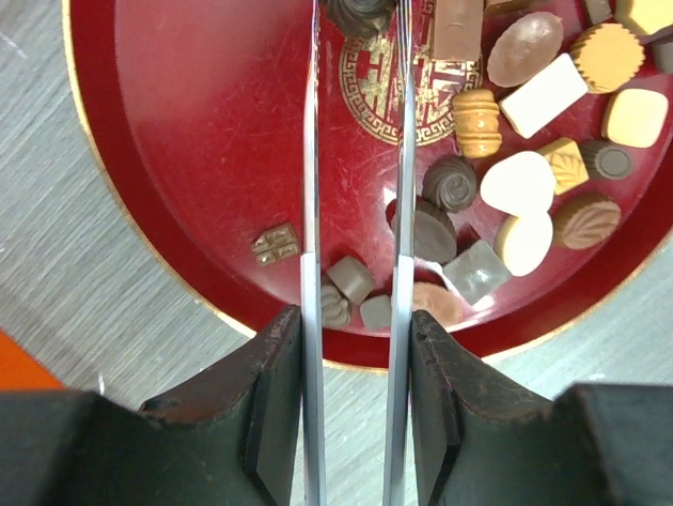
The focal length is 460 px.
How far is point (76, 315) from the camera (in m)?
0.26
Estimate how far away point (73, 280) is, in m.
0.25
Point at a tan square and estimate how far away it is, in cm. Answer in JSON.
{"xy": [639, 106], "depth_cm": 22.2}
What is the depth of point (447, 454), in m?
0.07
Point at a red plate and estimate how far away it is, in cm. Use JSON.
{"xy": [189, 66], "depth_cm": 22.1}
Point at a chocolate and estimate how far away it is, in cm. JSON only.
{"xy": [529, 43], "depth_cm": 20.5}
